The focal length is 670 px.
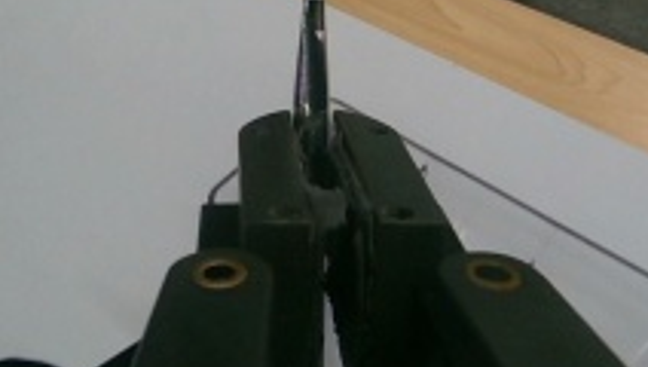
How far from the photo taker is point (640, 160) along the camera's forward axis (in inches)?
13.72

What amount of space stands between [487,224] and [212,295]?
0.882ft

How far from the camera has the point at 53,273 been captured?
0.299 metres

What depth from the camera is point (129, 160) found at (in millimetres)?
341

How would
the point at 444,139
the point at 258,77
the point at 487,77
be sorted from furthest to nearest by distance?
the point at 487,77, the point at 258,77, the point at 444,139

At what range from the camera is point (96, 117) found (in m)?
0.359

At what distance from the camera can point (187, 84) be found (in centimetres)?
37.6

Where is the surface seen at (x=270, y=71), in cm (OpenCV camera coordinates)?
(-3.2, -6.5, 38.5)

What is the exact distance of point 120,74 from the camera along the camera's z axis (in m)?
0.380

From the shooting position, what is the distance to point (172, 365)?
0.058 metres

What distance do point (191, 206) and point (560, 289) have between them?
172 mm

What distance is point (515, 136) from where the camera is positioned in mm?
358

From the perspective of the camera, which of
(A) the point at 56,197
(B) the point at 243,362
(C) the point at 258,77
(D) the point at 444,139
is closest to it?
(B) the point at 243,362

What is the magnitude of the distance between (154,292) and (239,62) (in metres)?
0.155

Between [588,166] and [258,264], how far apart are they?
0.305 meters

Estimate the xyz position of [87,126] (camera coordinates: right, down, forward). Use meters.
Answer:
(-0.132, -0.031, 0.355)

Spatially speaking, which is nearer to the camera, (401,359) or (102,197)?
(401,359)

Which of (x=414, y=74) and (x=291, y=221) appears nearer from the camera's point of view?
(x=291, y=221)

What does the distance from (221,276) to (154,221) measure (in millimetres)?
254

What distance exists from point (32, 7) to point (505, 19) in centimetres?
31.5

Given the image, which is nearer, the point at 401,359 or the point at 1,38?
the point at 401,359

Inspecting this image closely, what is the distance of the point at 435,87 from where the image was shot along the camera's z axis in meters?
0.379

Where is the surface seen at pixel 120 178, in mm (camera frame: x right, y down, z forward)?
(-105, -2, 334)
